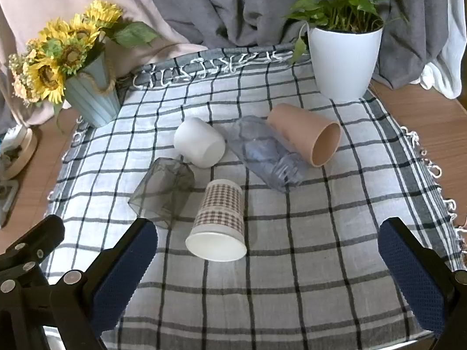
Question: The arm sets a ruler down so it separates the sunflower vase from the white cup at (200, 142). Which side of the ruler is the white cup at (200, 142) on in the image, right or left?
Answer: right

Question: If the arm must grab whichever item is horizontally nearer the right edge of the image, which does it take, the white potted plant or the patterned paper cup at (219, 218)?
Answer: the white potted plant

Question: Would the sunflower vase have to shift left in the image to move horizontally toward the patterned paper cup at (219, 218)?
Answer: no

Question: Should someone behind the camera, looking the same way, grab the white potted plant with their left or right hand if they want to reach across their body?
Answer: left

